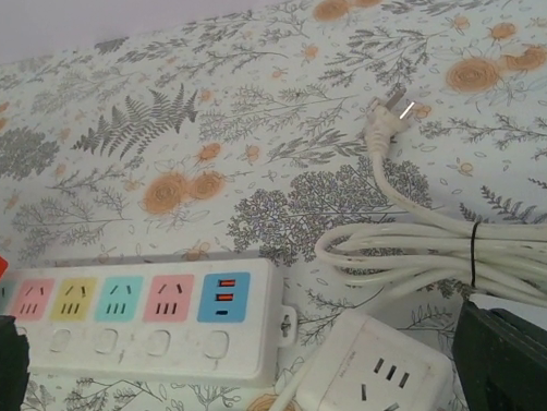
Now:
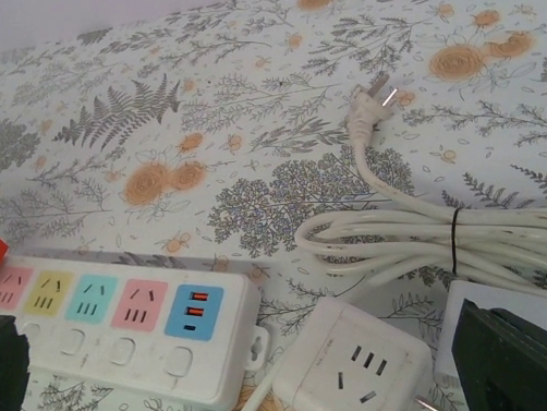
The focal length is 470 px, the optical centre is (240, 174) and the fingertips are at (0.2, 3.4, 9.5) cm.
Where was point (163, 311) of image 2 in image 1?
[194, 300]
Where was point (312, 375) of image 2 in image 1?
[335, 386]
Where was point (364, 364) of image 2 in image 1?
[386, 376]
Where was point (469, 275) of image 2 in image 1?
[487, 288]
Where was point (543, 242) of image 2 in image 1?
out of view
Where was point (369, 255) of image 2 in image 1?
[388, 267]
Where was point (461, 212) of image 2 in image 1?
[480, 226]
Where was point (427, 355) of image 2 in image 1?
[448, 369]
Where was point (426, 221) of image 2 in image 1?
[445, 235]
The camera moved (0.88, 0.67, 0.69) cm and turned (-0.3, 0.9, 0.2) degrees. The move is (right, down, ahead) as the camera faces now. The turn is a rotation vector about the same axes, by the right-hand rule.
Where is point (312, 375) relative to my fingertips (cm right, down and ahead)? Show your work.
In image 1: (335, 386)
Lens distortion: small
Corrected for the turn = (335, 386) rotated by (0.3, -0.9, -0.2) degrees = (328, 382)
Disparity in x = 328 − 312 = 16 px
Pixels from centre = 328 − 240 = 88 px
Depth = (focal length × move right − pixels from centre × move ahead) ÷ disparity = (470 × 0.88 − 88 × 0.69) ÷ 16 = (413.6 − 60.72) ÷ 16 = 352.88 ÷ 16 = 22.1 cm
Right of the camera = (x − centre x) × depth ÷ focal length = (312 − 240) × 22.1 ÷ 470 = 3.4 cm
Down from the camera = (y − centre y) × depth ÷ focal length = (375 − 174) × 22.1 ÷ 470 = 9.5 cm
Offset = (right, down, depth) − fingertips = (3.4, 9.5, 22.1) − (0.2, 3.4, 9.5) = (3.2, 6.1, 12.6) cm
If I closed now, would that point be between the fingertips? no
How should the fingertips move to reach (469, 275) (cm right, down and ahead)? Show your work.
In image 1: (487, 288)
Lens distortion: small
Corrected for the turn = (487, 288) rotated by (0.3, -0.9, -0.2) degrees = (478, 284)
Disparity in x = 478 − 469 = 9 px, too small to triangulate
Depth by eye ≈ 25.9 cm
Right of the camera = (x − centre x) × depth ÷ focal length = (469 − 240) × 25.9 ÷ 470 = 12.6 cm
Down from the camera = (y − centre y) × depth ÷ focal length = (275 − 174) × 25.9 ÷ 470 = 5.6 cm
Offset = (right, down, depth) − fingertips = (12.6, 5.6, 25.9) − (0.2, 3.4, 9.5) = (12.4, 2.2, 16.4) cm
If I closed now, would that point be between the fingertips? no
